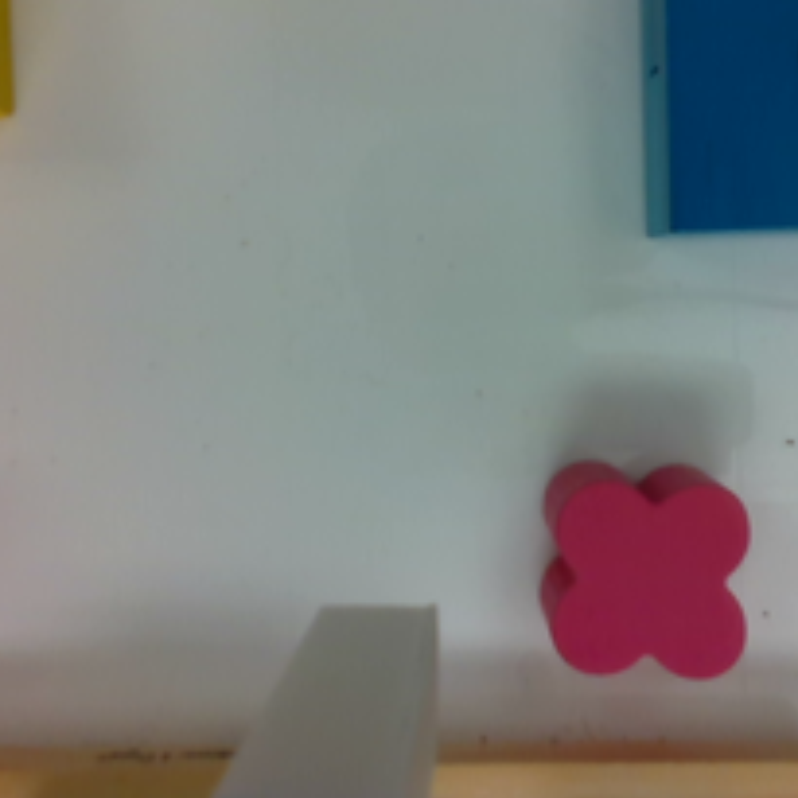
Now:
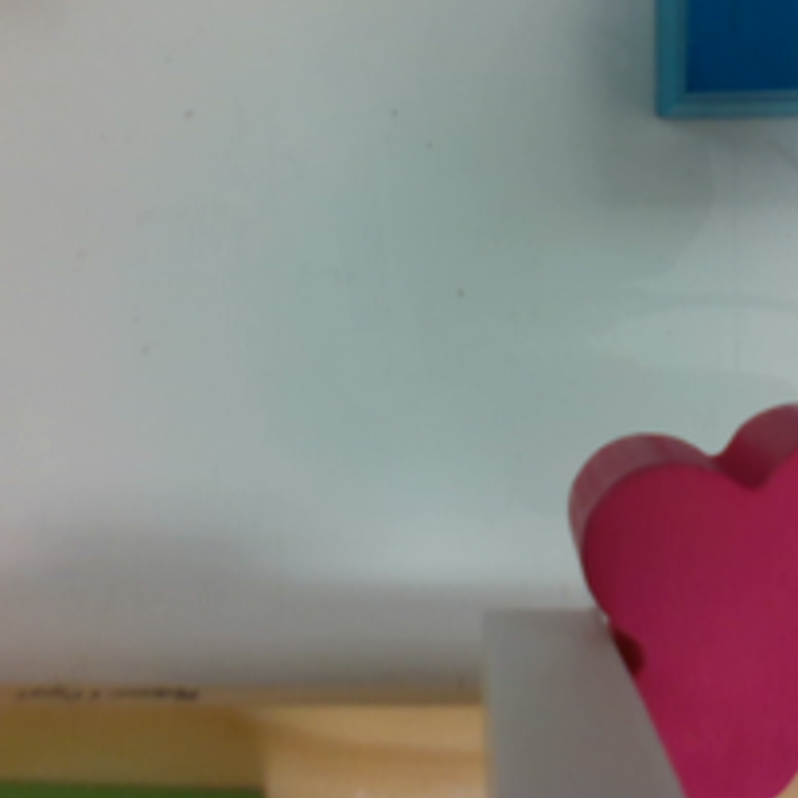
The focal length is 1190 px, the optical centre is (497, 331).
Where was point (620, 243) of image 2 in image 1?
[617, 349]
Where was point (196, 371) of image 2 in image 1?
[249, 468]
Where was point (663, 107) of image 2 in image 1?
[652, 232]
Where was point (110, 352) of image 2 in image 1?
[175, 452]
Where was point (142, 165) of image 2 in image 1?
[201, 289]
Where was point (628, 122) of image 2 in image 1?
[623, 245]
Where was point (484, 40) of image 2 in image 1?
[497, 177]
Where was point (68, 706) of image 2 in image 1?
[144, 766]
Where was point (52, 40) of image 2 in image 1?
[123, 184]
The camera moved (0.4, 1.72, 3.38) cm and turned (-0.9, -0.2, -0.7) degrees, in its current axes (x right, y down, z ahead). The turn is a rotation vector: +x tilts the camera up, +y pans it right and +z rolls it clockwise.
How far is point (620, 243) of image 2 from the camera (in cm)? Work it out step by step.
In image 1: (617, 349)
Lens distortion: small
With the camera's turn undone = (617, 349) rotated by (0.9, 0.2, 0.7) degrees = (621, 332)
Shift in y = 332 - 243 = 89 px
Pixels from centre = 332 - 331 = 1 px
Depth = (focal length * move down - pixels from centre * move ahead) / shift = (1190 * 1.72 - 1 * 3.38) / 89 = (2046.8 - 3.38) / 89 = 2043.42 / 89 = 23.0 cm
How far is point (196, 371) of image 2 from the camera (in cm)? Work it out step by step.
In image 1: (249, 468)
Lens distortion: small
With the camera's turn undone = (249, 468) rotated by (0.9, 0.2, 0.7) degrees = (252, 446)
Shift in y = 446 - 371 = 75 px
Pixels from centre = 446 - 331 = 115 px
Depth = (focal length * move down - pixels from centre * move ahead) / shift = (1190 * 1.72 - 115 * 3.38) / 75 = (2046.8 - 388.7) / 75 = 1658.1 / 75 = 22.1 cm
